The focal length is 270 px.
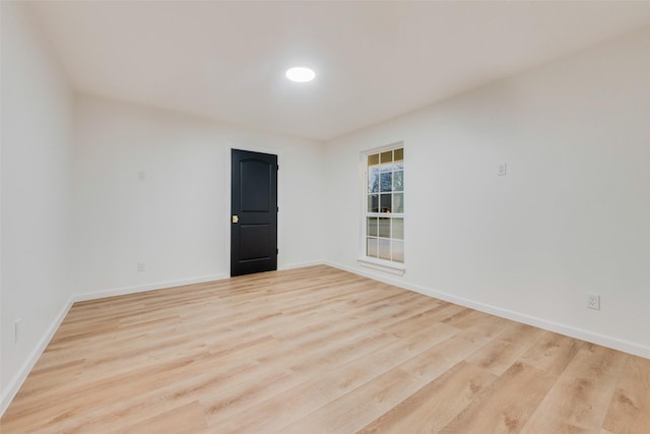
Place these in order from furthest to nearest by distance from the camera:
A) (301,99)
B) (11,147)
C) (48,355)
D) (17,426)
(301,99) > (48,355) > (11,147) > (17,426)

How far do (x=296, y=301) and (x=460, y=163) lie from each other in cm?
253

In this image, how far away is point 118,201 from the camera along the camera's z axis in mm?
3332

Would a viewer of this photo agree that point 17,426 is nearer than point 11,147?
Yes

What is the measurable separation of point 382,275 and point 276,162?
262 centimetres

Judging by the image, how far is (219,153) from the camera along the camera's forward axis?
4.09 m

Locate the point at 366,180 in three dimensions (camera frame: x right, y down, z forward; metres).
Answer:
(0.71, -0.63, 4.59)

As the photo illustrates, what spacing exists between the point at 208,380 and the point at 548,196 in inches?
123

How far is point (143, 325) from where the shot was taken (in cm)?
249

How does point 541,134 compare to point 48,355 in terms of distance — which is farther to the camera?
point 541,134

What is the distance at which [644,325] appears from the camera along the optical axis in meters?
1.98

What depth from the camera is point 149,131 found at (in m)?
3.54

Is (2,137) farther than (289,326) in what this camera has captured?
No

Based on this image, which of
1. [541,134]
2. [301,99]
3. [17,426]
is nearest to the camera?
[17,426]

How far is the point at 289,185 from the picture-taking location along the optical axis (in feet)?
16.1

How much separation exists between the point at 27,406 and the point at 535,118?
424 cm

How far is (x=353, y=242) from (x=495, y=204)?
7.73 feet

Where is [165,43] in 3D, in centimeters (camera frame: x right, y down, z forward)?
(-132, -143, 219)

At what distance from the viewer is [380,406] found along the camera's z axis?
1.48m

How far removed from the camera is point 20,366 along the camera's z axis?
64.7 inches

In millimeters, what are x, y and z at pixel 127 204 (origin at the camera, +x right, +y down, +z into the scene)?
(-2514, -155, 3387)

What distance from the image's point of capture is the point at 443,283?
329 centimetres

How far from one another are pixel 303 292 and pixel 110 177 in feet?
9.19
